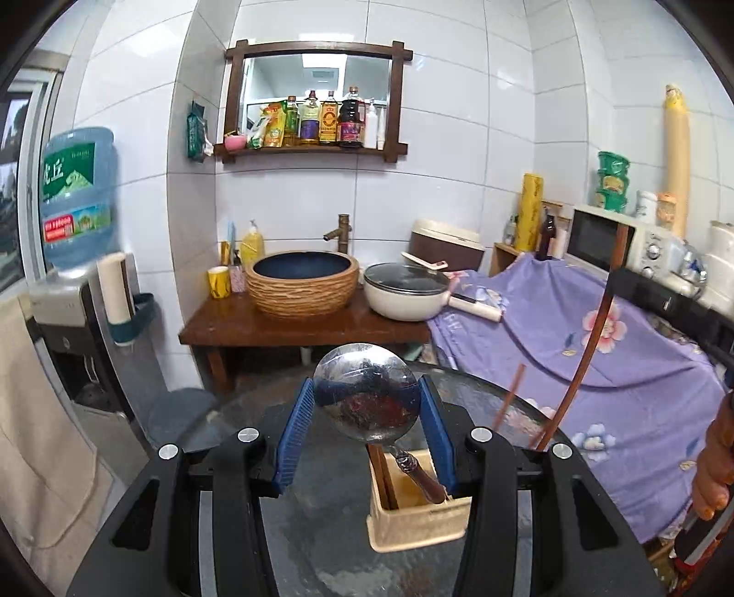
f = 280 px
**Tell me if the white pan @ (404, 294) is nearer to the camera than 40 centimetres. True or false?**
False.

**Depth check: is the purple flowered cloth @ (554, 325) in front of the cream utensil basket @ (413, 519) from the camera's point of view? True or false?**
False.

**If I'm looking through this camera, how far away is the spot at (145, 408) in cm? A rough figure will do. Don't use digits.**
Sixty-nine centimetres.

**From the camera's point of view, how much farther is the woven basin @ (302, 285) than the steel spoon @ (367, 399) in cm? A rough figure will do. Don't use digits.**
Sixty-five centimetres.

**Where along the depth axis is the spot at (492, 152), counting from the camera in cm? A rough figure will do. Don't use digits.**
One hundred eight centimetres.

